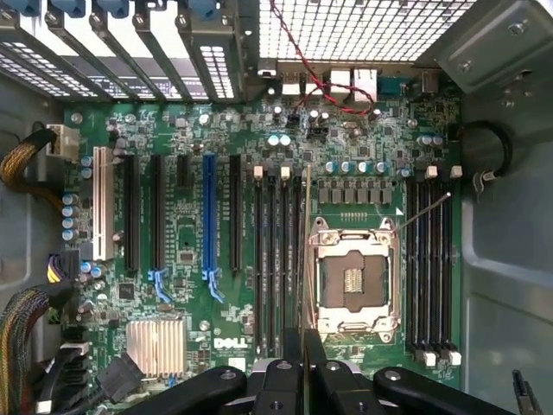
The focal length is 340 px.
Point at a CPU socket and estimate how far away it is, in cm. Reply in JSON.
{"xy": [354, 263], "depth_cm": 27.8}
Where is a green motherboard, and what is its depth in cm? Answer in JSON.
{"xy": [150, 290], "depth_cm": 27.3}
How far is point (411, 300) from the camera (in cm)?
28.0
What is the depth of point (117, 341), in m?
0.271
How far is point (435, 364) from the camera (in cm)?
28.3
